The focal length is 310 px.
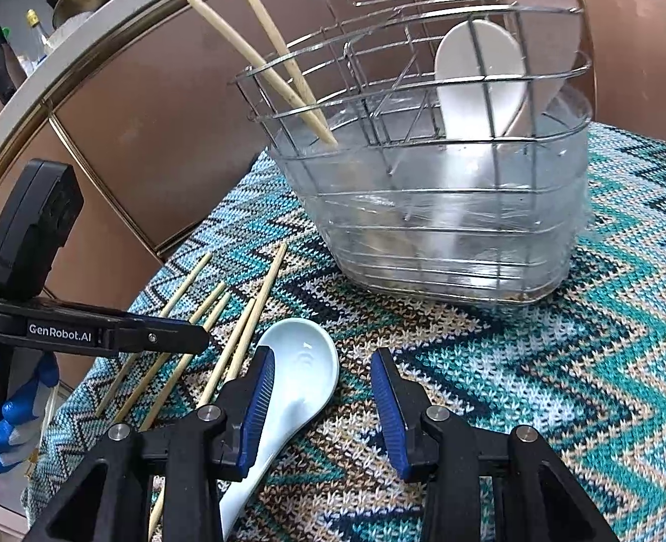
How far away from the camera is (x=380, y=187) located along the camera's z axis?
0.113 m

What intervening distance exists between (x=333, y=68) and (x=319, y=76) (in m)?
0.025

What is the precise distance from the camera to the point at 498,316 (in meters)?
0.137

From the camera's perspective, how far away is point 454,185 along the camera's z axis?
0.098 metres

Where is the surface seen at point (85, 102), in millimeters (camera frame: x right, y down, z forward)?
(-340, -238, 272)

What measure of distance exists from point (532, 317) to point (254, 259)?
205 millimetres

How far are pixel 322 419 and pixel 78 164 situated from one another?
1.555 feet

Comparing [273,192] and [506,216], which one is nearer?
[506,216]

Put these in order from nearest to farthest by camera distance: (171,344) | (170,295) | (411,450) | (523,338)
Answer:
(411,450)
(523,338)
(171,344)
(170,295)

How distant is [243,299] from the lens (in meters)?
0.218

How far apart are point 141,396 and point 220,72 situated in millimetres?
392

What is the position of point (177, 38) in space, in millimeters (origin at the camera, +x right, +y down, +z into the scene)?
(-200, -308, 278)

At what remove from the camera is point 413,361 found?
13.8cm

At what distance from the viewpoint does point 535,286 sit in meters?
0.119

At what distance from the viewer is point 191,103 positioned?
343mm

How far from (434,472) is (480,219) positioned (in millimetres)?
86

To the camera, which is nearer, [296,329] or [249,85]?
[296,329]

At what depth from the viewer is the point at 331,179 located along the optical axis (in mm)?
119

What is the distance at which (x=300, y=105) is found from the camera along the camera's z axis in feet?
0.412

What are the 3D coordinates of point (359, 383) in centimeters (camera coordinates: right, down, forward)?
(1.3, 5.4, 14.1)

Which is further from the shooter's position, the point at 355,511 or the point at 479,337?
the point at 479,337

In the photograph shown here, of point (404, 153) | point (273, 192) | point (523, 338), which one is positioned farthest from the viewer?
point (273, 192)

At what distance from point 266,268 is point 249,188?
0.545 ft
